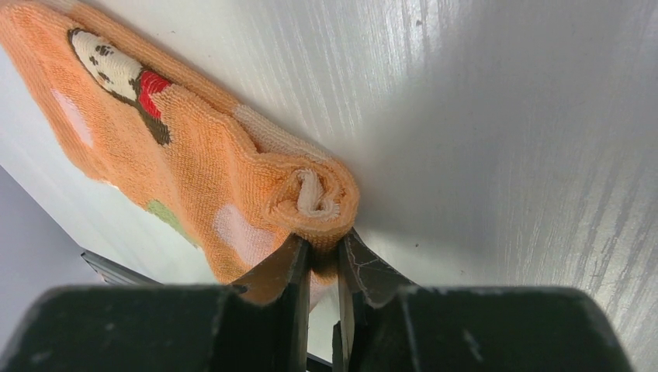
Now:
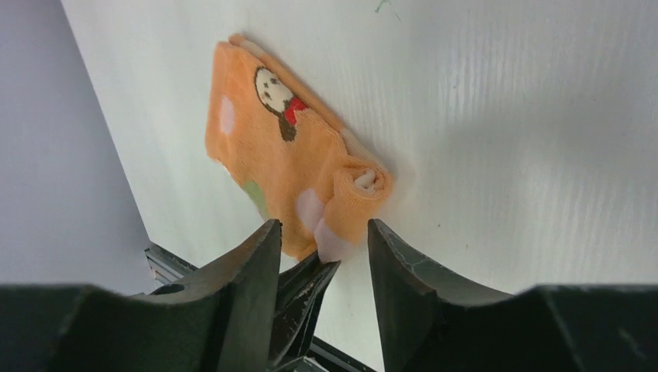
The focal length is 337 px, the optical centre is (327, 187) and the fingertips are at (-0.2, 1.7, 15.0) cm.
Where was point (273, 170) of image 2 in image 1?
[170, 185]
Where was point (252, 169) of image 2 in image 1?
[147, 186]
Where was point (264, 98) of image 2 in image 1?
[103, 82]
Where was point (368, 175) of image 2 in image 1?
[308, 183]
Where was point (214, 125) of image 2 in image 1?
[69, 135]
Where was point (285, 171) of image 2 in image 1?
[182, 188]
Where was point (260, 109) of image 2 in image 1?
[110, 101]
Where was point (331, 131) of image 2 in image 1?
[217, 117]
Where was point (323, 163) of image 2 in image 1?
[227, 168]
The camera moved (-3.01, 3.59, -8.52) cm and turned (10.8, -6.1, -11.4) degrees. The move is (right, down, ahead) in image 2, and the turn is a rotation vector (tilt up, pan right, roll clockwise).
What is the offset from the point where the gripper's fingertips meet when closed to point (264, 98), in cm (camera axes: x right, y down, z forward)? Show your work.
In image 1: (103, 82)
Lens distortion: small
With the camera's turn undone = (103, 82) rotated by (-10.8, 6.1, 11.4) degrees = (176, 118)
Parallax in x = 176 - 264 = -88 px
Pixels from centre = 176 - 327 = -151 px
Depth = (focal length * move right - pixels from centre * move ahead) / parallax = (337 * (-3.01) - (-151) * (-8.52)) / (-88) = (-1014.37 - 1286.52) / (-88) = -2300.89 / (-88) = 26.1 cm
Right of the camera = (x - centre x) * depth / focal length = (264 - 327) * 26.1 / 337 = -4.9 cm
Down from the camera = (y - centre y) * depth / focal length = (98 - 187) * 26.1 / 337 = -6.9 cm
Offset = (right, down, depth) - fingertips = (-4.9, -6.9, 26.1) - (-0.2, 1.7, 15.0) = (-4.7, -8.6, 11.1) cm
Between the fingers? no
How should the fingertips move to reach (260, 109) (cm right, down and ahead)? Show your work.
In image 1: (110, 101)
Lens distortion: small
With the camera's turn undone = (110, 101) rotated by (-10.8, 6.1, 11.4) degrees = (177, 135)
Parallax in x = 177 - 260 = -83 px
Pixels from centre = 177 - 327 = -150 px
Depth = (focal length * move right - pixels from centre * move ahead) / parallax = (337 * (-3.01) - (-150) * (-8.52)) / (-83) = (-1014.37 - 1278) / (-83) = -2292.37 / (-83) = 27.6 cm
Right of the camera = (x - centre x) * depth / focal length = (260 - 327) * 27.6 / 337 = -5.5 cm
Down from the camera = (y - centre y) * depth / focal length = (109 - 187) * 27.6 / 337 = -6.4 cm
Offset = (right, down, depth) - fingertips = (-5.5, -6.4, 27.6) - (-0.2, 1.7, 15.0) = (-5.3, -8.1, 12.6) cm
Between the fingers? no
